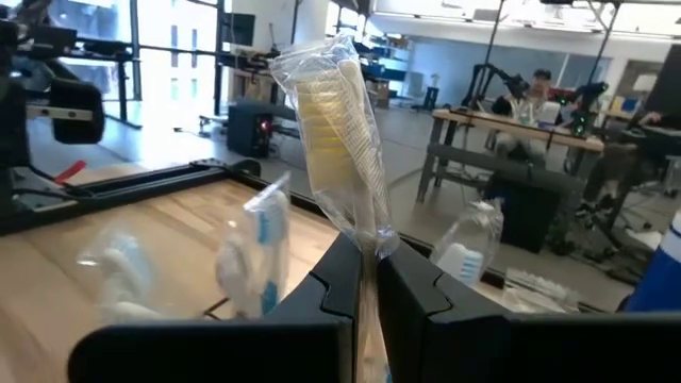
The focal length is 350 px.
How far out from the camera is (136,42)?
411.6cm

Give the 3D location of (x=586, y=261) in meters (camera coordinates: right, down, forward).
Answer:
(2.000, 0.586, 2.762)

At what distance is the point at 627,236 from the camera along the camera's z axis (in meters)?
2.944

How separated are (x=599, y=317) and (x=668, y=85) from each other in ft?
12.101

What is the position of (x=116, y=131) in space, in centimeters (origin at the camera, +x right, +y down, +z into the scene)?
(-228.4, -58.6, 353.9)

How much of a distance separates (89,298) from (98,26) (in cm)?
473.3

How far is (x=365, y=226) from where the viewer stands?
96 millimetres

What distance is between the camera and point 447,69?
4.008 meters

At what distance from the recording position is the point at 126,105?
13.325 ft

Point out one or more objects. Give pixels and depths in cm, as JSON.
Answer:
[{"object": "wrapped toothbrush", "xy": [339, 127], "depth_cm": 9.5}]

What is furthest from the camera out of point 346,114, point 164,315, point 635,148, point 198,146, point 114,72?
point 114,72

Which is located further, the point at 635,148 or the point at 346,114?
the point at 635,148

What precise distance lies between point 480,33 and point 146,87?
4.038 m

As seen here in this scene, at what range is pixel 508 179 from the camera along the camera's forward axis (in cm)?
276.3

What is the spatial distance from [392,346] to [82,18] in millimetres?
5030

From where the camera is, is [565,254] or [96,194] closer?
[96,194]

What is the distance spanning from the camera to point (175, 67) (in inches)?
177.14

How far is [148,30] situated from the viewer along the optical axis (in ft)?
13.750
